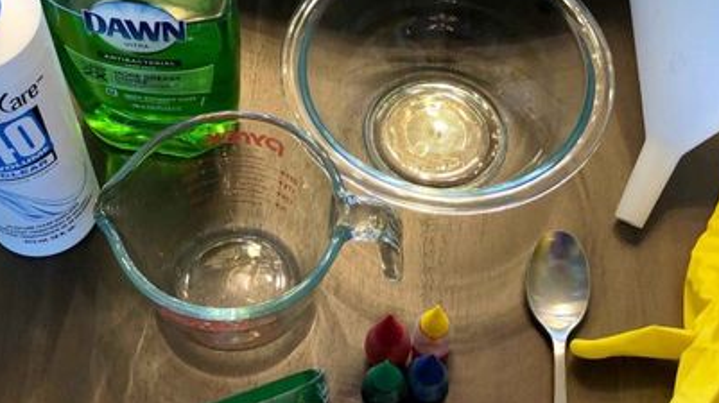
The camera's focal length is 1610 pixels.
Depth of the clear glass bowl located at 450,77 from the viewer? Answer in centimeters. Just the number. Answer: 84.8
